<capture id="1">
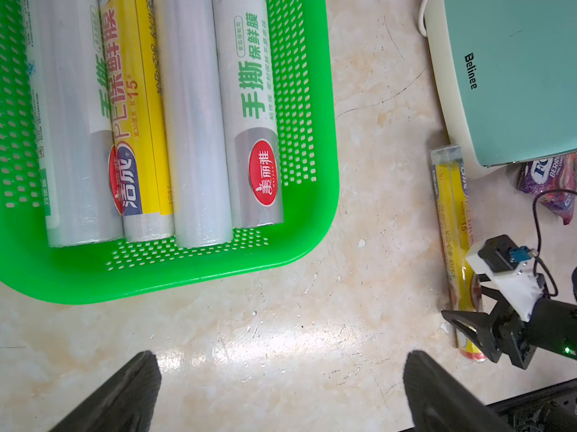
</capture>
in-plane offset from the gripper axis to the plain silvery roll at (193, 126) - 6.9 cm to the left; 4.7 cm up
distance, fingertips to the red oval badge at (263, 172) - 16.0 cm
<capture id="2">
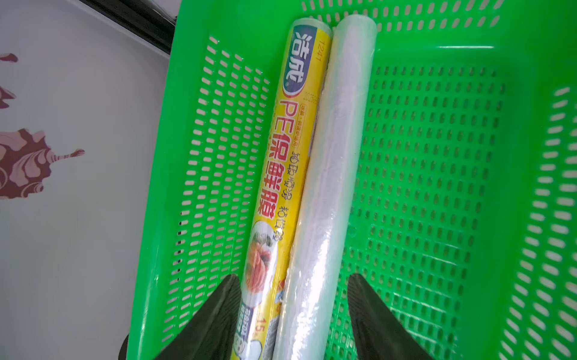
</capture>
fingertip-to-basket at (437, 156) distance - 14.2 cm
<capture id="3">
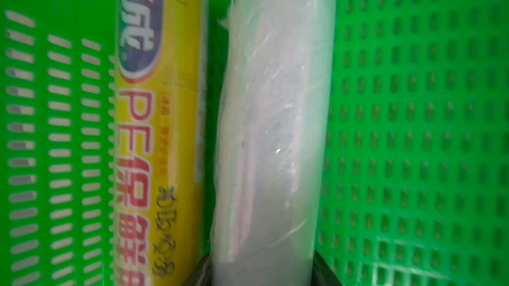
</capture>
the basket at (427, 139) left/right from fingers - 7.3 cm to the right
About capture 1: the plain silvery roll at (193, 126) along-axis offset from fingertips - 16.5 cm
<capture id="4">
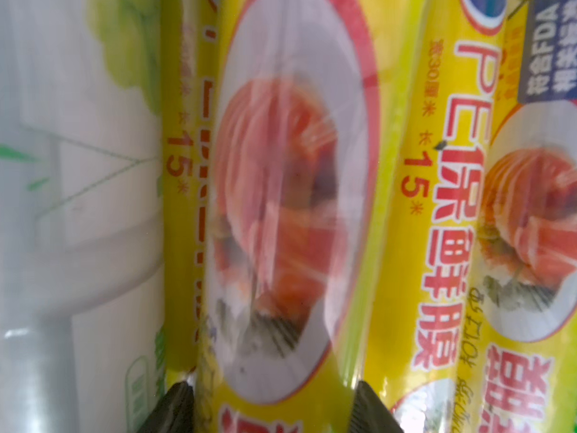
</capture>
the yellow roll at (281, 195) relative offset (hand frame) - 0.3 cm to the right; 6.4 cm up; 0.5 cm back
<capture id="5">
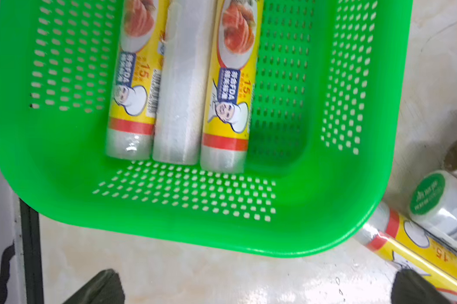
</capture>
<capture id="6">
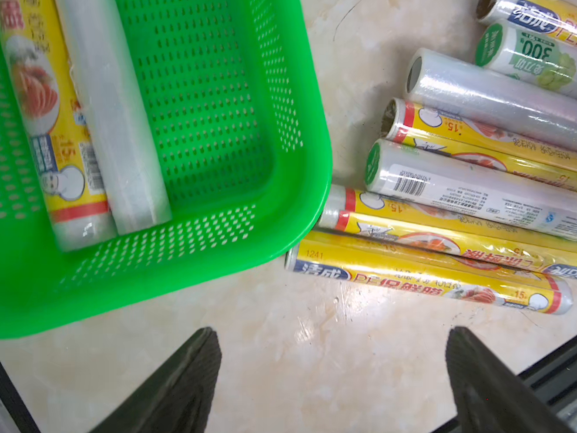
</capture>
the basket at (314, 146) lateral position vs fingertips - 0.9 cm to the left
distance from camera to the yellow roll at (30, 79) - 20.8 cm
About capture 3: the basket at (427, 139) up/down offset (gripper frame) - 5.6 cm up
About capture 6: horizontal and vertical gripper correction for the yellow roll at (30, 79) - 21.4 cm to the left; 5.4 cm up
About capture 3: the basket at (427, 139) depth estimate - 8.3 cm
